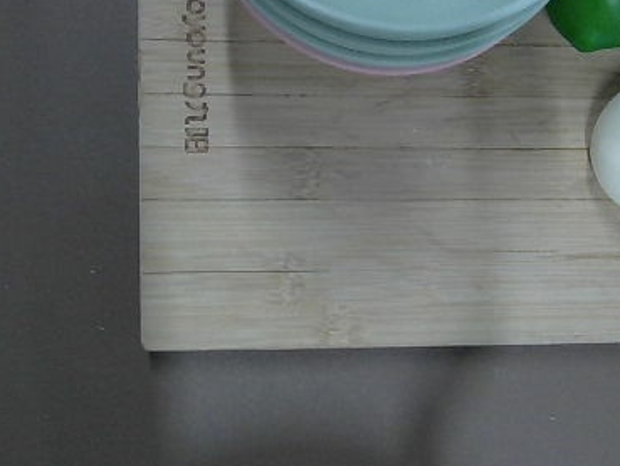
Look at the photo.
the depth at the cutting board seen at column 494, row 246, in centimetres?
roughly 33.5 centimetres

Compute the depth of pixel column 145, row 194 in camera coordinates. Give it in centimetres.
roughly 33.2 centimetres

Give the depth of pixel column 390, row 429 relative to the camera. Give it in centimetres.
roughly 35.6 centimetres

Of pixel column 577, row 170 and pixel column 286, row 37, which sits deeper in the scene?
pixel column 577, row 170

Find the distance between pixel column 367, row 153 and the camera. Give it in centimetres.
roughly 33.1 centimetres

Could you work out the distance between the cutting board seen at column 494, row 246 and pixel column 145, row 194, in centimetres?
roughly 15.1 centimetres

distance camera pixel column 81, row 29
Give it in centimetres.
roughly 34.2 centimetres

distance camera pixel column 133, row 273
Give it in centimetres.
roughly 35.0 centimetres

